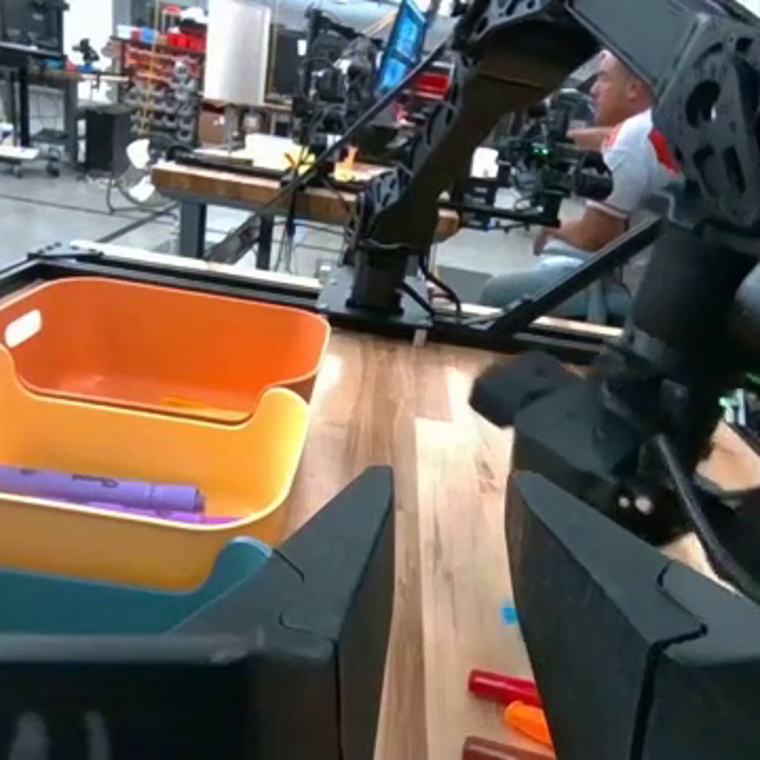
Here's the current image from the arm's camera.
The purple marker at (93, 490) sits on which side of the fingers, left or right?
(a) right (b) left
b
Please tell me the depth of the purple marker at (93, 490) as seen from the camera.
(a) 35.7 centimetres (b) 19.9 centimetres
a
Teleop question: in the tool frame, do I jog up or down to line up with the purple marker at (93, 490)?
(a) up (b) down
b
